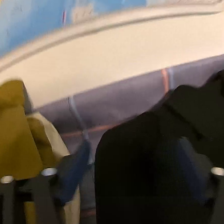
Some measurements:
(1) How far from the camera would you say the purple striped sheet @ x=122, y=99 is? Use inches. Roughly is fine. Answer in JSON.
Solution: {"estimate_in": 10}
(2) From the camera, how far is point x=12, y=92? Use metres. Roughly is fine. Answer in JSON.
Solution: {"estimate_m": 0.21}
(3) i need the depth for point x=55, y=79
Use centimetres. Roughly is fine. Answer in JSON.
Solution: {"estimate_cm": 22}
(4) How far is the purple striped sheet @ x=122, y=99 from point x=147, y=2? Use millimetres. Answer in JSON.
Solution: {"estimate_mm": 153}
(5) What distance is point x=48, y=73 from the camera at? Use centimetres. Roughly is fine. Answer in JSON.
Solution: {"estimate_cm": 22}
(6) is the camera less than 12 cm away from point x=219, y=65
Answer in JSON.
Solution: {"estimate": false}
